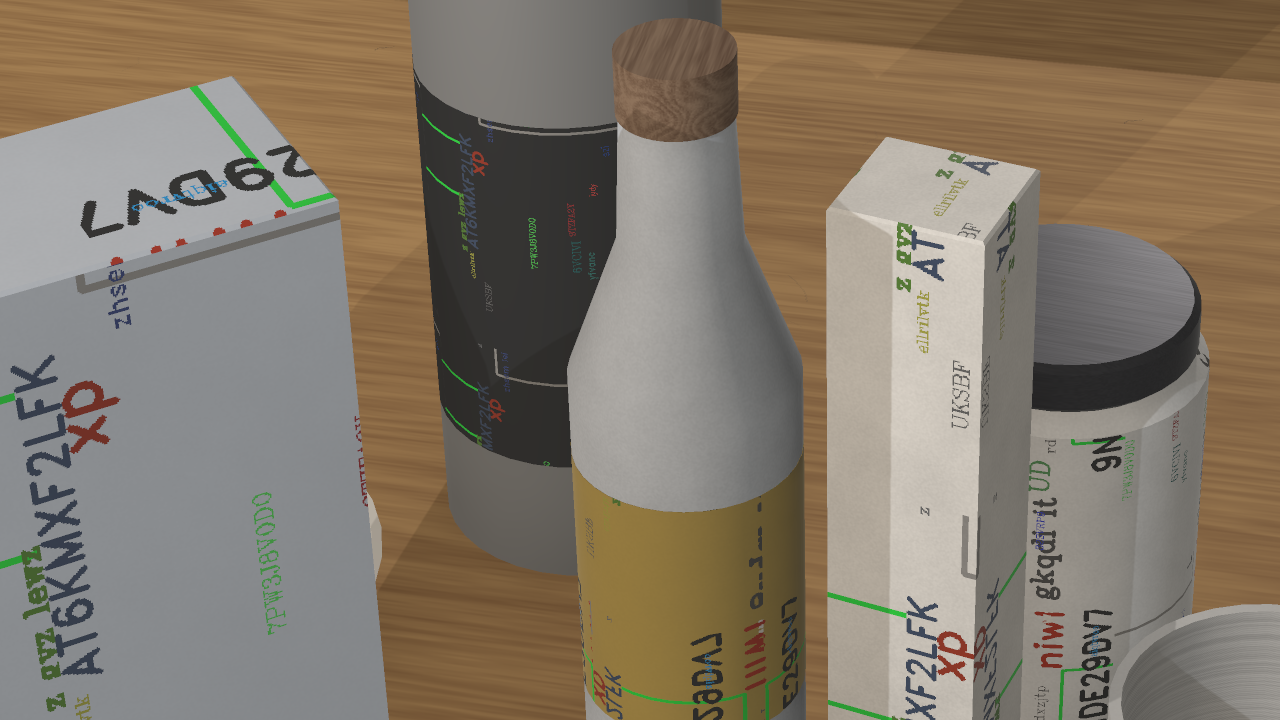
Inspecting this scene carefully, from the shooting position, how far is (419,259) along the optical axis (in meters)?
1.186

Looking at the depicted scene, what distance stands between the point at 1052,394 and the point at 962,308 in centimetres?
8.5

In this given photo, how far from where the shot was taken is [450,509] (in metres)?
1.068

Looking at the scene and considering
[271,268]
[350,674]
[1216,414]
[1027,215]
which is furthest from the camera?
[1216,414]

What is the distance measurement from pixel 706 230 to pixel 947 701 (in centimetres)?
14.7

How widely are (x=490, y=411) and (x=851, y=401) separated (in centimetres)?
18.1

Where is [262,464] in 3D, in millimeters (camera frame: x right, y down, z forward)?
(-75, 21, 691)

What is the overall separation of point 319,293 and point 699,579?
0.233 metres

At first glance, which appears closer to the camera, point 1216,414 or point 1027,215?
point 1027,215

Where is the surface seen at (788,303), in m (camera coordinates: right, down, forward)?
(0.049, -0.019, 1.156)

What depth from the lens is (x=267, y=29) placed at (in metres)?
1.323

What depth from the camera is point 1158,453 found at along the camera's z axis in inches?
36.33

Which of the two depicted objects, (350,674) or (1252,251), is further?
(1252,251)

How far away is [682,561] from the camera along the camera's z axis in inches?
34.72

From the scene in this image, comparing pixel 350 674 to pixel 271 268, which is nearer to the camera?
pixel 271 268

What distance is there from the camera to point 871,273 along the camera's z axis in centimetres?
83.8

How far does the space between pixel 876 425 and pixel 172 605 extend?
226 mm

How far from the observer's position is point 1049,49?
1290 millimetres

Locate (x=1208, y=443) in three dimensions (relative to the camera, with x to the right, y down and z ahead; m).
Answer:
(0.177, 0.026, 1.084)

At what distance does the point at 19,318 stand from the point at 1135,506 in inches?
14.84

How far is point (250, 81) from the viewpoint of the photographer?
1290 mm

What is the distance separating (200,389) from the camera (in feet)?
2.215

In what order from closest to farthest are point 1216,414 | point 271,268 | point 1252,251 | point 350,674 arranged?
1. point 271,268
2. point 350,674
3. point 1216,414
4. point 1252,251
